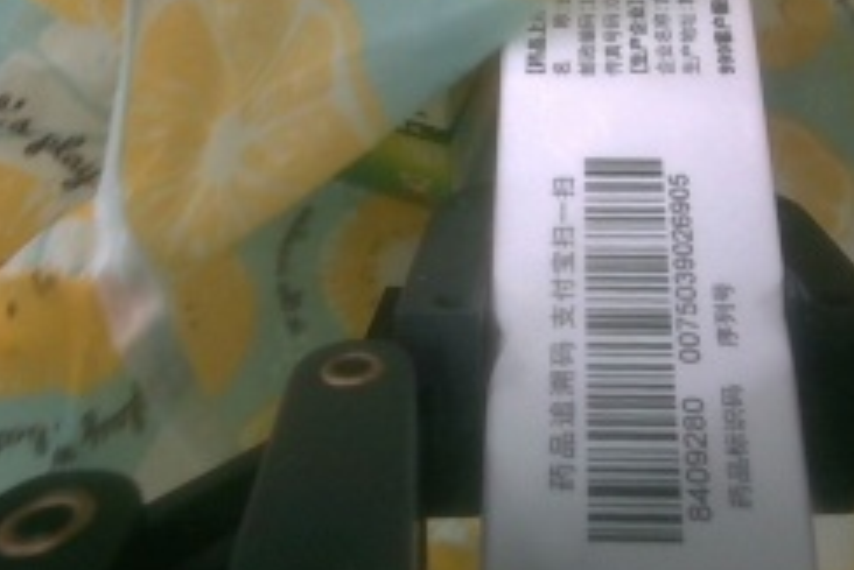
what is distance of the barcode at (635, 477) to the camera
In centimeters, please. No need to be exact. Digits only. 6
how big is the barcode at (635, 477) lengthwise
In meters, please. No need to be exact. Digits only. 0.04
